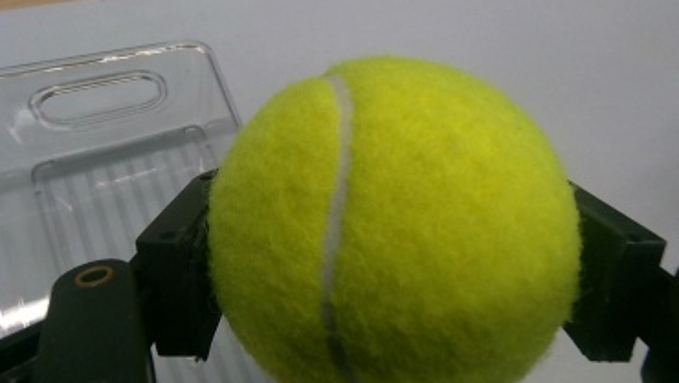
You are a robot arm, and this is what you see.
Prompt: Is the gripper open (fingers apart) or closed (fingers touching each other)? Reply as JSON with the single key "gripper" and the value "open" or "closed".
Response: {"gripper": "open"}

Prompt: Check whether the distance from the camera to the yellow-green tennis ball at (389,233) exceeds 3 cm. (Y/N)
Response: Y

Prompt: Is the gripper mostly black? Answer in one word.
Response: Yes

Prompt: Camera-to-surface at (243,28) range?
Response: It's roughly 28.0 cm from the lens.

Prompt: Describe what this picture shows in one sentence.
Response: A fuzzy yellow-green tennis ball sits between two black gripper fingers, with a clear plastic tray on a pale surface behind it.

